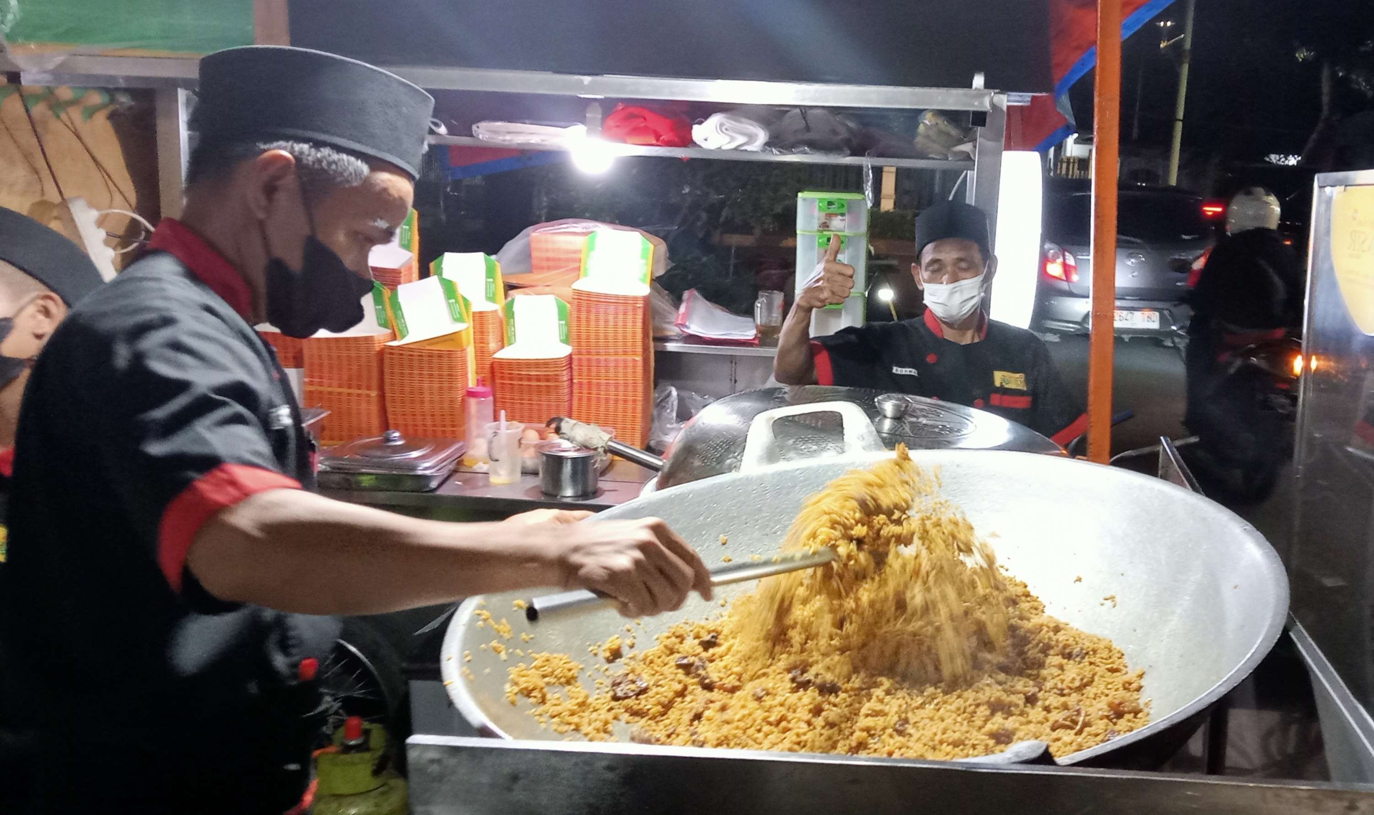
larger camera distance the black face mask seen at 313,293 or the wok lid: The wok lid
measured distance the metal ladle seen at 718,577 to the black peci cap seen at 311,103: 24.0 in
the metal ladle depth estimate: 40.5 in
the wok lid measured length: 21.3 in
